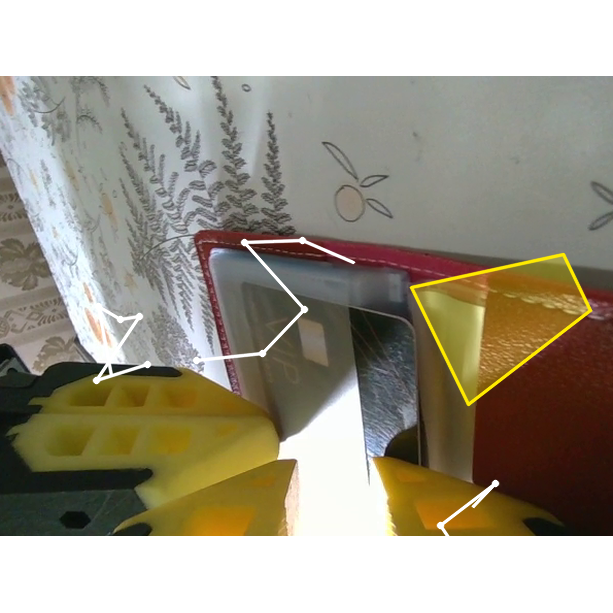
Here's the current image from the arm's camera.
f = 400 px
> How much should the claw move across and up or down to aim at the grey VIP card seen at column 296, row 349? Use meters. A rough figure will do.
Correction is 0.01 m to the left and 0.02 m up.
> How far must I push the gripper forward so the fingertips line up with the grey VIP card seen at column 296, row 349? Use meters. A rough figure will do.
About 0.02 m, forward only.
